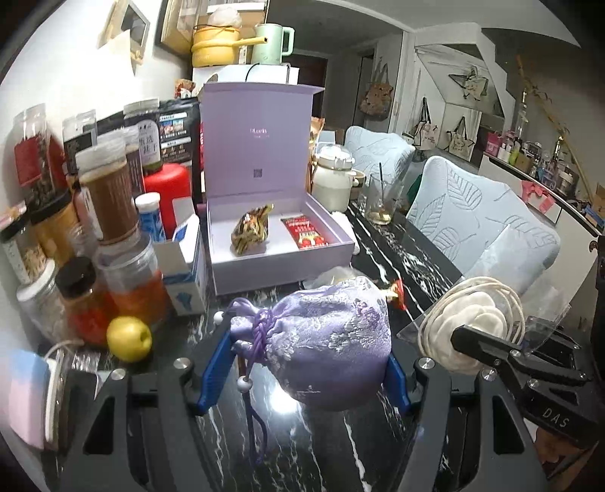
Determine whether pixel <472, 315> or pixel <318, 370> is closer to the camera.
pixel <318, 370>

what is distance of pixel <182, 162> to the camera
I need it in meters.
about 0.378 meters

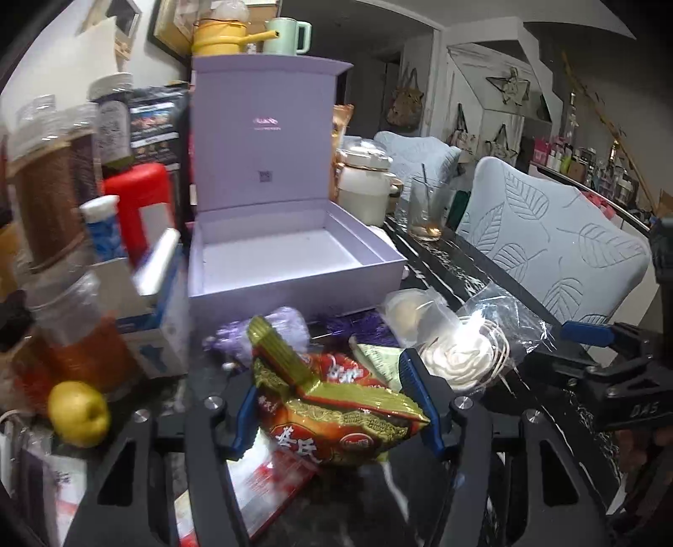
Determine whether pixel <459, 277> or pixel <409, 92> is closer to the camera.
pixel <459, 277>

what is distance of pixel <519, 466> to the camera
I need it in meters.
about 0.044 meters

